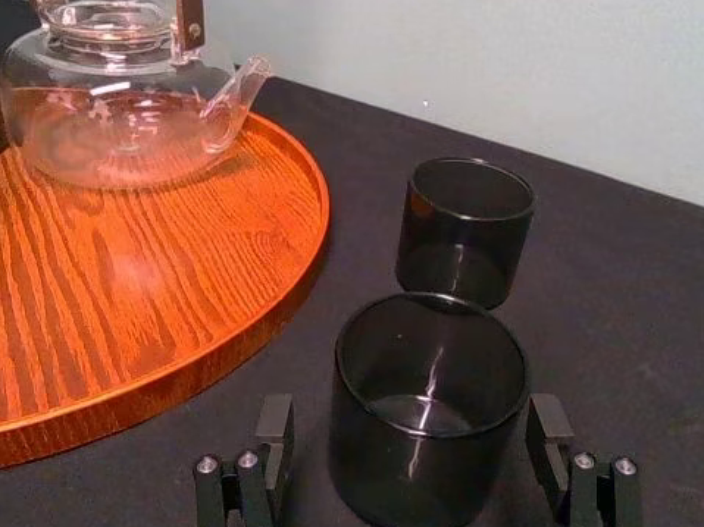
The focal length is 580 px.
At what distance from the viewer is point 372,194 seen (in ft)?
1.296

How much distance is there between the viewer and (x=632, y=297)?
320 mm

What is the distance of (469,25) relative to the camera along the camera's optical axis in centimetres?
45.7

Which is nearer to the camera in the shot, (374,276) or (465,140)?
(374,276)

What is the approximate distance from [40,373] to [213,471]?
13.4 centimetres

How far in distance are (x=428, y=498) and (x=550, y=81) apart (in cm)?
36.4

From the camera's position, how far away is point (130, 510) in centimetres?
20.7

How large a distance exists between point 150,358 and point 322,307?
0.085 metres

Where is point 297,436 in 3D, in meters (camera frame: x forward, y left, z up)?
(0.234, 0.021, -0.069)

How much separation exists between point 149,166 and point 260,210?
70mm

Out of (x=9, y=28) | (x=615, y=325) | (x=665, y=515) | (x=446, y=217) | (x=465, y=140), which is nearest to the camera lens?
(x=665, y=515)

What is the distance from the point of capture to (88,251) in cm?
31.8

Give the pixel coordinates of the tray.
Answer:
[94, 317]

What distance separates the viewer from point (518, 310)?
0.999ft

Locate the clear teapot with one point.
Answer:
(124, 96)

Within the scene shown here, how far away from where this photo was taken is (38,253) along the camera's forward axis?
315 millimetres

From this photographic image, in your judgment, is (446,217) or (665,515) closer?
(665,515)

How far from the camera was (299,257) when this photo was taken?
325mm

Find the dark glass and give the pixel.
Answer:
(428,382)

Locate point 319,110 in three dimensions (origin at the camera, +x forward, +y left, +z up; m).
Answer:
(0.509, 0.028, 0.135)
